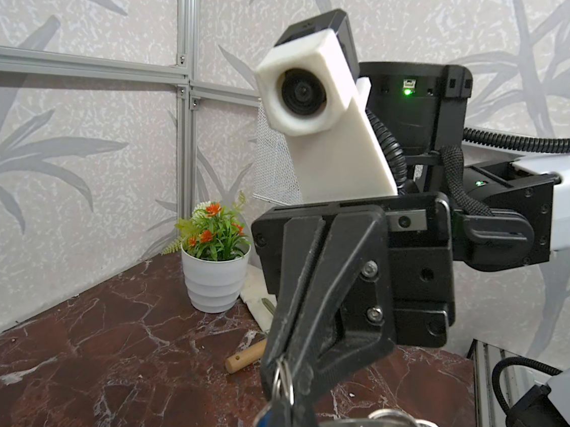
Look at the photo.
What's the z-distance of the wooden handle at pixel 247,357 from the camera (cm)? 52.9 cm.
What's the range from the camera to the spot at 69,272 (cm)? 67.1 cm.
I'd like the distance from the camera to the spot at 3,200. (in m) 0.549 m.
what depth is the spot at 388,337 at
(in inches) 6.3 in.
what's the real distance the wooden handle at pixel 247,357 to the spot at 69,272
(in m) 0.403 m.
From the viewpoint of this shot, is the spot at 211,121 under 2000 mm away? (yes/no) Yes.
